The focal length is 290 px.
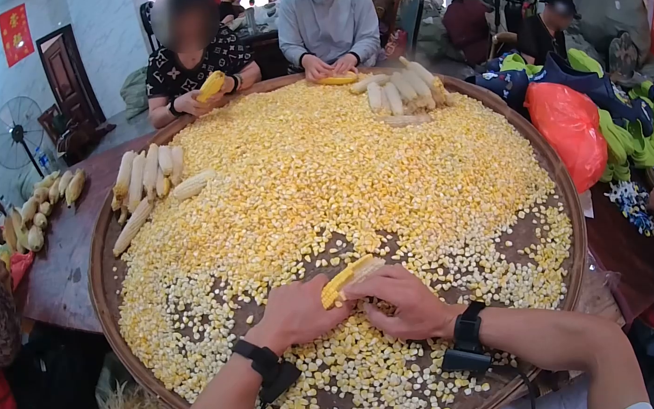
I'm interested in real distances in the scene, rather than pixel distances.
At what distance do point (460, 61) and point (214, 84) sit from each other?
2516 millimetres

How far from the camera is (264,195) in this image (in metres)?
0.576

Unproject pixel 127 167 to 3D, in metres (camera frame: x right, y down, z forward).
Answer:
(-0.575, -0.109, 0.672)

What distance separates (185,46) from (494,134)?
1.145m

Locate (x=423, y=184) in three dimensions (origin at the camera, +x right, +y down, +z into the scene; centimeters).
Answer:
(20.3, -4.4, 58.5)

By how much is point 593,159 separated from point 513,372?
504 millimetres

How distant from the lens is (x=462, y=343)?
332mm

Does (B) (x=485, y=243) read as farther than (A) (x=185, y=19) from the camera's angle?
No

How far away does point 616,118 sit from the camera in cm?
52.7

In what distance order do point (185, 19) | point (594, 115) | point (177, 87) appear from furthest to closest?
point (177, 87)
point (185, 19)
point (594, 115)

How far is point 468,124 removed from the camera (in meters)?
0.709

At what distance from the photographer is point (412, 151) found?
63.9cm

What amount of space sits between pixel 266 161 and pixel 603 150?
806 millimetres

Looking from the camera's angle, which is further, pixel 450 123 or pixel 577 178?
pixel 450 123

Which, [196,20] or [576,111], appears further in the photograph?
[196,20]

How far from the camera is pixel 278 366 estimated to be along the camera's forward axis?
35.4 cm

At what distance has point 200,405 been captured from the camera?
25.2 cm

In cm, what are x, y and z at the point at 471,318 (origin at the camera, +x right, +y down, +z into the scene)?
(19.0, 15.2, 32.6)

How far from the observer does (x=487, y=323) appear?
307 millimetres

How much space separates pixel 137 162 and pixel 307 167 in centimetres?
52.3

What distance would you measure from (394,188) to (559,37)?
4.812 feet

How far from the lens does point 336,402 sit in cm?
34.3

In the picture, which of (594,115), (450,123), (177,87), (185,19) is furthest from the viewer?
(177,87)
